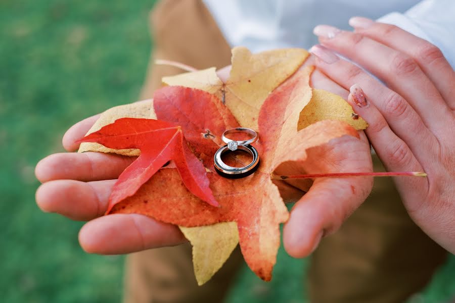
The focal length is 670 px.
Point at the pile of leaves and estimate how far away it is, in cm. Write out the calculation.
Pixel: (194, 146)
Opposite edges: (107, 212), (326, 91)
Apparent span = √((326 − 107)² + (212 − 91)²) = 250 px
True span ≈ 11.8 cm
Depth = focal length × true span ÷ apparent span = 670 × 11.8 ÷ 250 = 31.6 cm
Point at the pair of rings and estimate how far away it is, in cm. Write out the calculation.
Pixel: (235, 147)
Opposite edges: (228, 177), (247, 128)
Apparent span = √((247 − 228)² + (177 − 128)²) = 53 px
True span ≈ 2.5 cm
Depth = focal length × true span ÷ apparent span = 670 × 2.5 ÷ 53 = 31.6 cm
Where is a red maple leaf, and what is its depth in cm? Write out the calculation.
Pixel: (243, 192)
Opposite edges: (160, 220), (310, 97)
Apparent span = √((310 − 160)² + (220 − 97)²) = 194 px
True span ≈ 9.0 cm
Depth = focal length × true span ÷ apparent span = 670 × 9.0 ÷ 194 = 31.1 cm
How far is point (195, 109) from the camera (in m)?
0.337
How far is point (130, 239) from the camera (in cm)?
28.8
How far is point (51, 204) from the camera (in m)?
0.285
